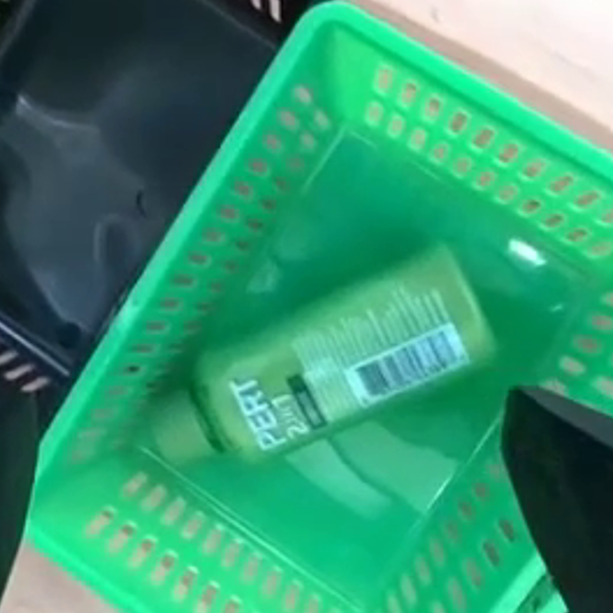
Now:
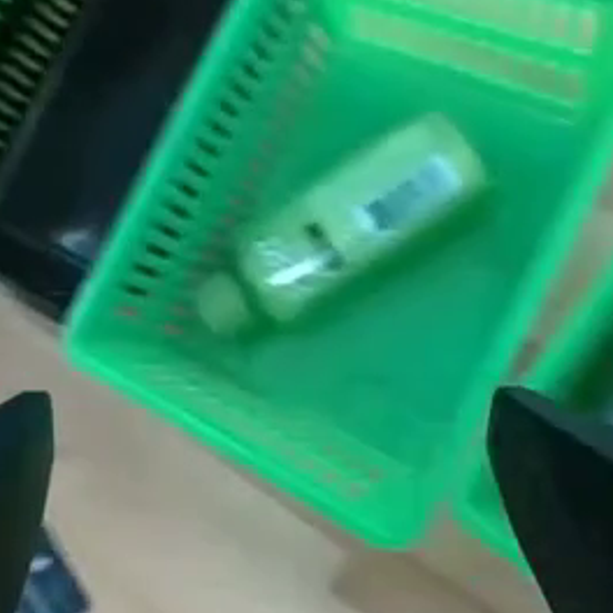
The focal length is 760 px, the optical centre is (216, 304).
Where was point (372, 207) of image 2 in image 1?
[367, 370]
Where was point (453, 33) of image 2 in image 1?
[483, 166]
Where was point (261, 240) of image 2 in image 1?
[237, 381]
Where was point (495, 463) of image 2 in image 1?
on the gripper
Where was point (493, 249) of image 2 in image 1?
[477, 396]
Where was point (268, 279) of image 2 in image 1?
[239, 425]
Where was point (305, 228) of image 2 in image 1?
[289, 380]
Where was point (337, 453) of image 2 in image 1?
[293, 606]
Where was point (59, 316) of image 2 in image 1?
hidden
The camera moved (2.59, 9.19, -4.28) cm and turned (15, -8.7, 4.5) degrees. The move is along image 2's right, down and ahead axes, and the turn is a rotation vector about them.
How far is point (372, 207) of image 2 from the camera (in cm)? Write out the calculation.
Same point in image 1: (367, 370)
Lens distortion: small
Corrected for the turn = (367, 370) rotated by (-15, 8.7, -4.5) degrees = (519, 570)
Shift in y = 570 - 207 = 363 px
Pixels from centre = 570 - 304 = 266 px
Depth = (focal length * move down - pixels from centre * move ahead) / shift = (760 * 9.19 - 266 * (-4.28)) / 363 = (6984.4 - (-1138.48)) / 363 = 8122.88 / 363 = 22.4 cm
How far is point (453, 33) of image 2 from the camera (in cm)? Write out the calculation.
Same point in image 1: (483, 166)
Lens distortion: small
Corrected for the turn = (483, 166) rotated by (-15, 8.7, -4.5) degrees = (611, 338)
Shift in y = 338 - 33 = 305 px
Pixels from centre = 338 - 304 = 34 px
Depth = (focal length * move down - pixels from centre * move ahead) / shift = (760 * 9.19 - 34 * (-4.28)) / 305 = (6984.4 - (-145.52)) / 305 = 7129.92 / 305 = 23.4 cm
